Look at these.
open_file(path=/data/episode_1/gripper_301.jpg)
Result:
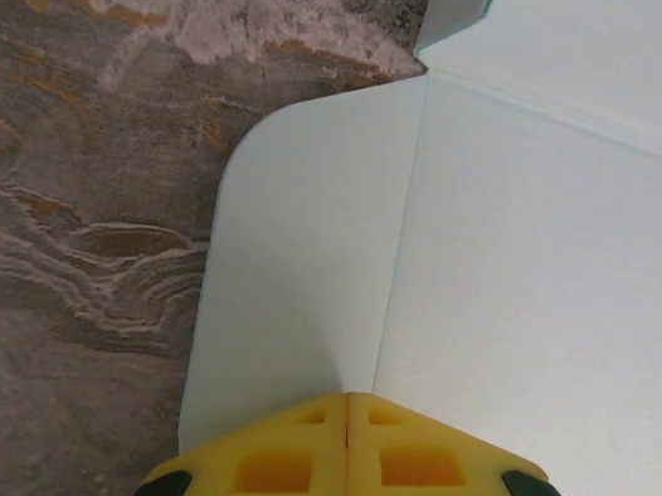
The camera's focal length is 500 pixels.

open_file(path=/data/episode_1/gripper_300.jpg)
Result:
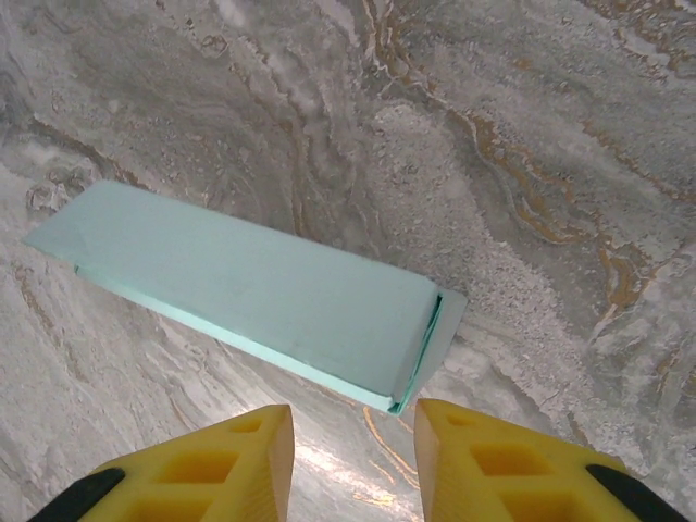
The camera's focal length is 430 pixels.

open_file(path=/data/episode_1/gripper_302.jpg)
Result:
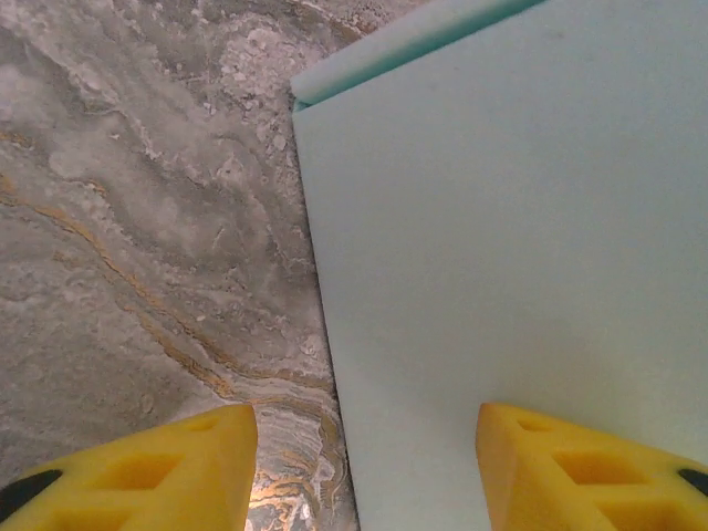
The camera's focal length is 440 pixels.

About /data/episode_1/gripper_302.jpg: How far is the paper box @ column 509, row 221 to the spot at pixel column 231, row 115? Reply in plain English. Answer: As the crow flies, the paper box @ column 509, row 221 to the spot at pixel column 231, row 115 is 73 mm.
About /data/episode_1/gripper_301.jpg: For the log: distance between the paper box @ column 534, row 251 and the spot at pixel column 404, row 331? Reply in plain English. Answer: The paper box @ column 534, row 251 and the spot at pixel column 404, row 331 sit about 36 mm from each other.
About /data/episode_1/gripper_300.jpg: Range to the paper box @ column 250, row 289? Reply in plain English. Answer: From the lens, the paper box @ column 250, row 289 is about 135 mm away.
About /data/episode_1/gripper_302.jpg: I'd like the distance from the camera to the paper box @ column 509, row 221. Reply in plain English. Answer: Seen from the camera, the paper box @ column 509, row 221 lies at a depth of 85 mm.
